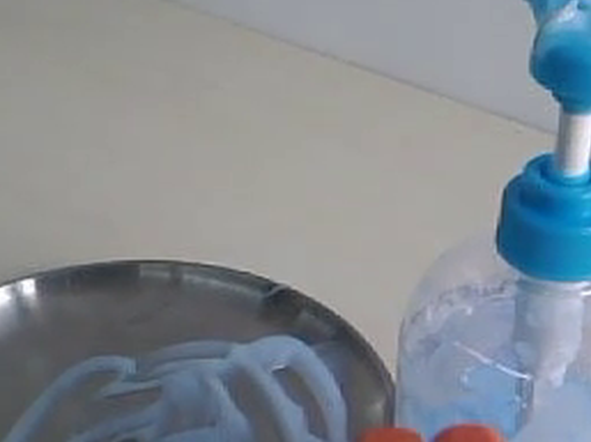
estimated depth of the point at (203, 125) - 80.2 centimeters
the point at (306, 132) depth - 79.7 centimeters
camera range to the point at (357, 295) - 63.7 centimeters
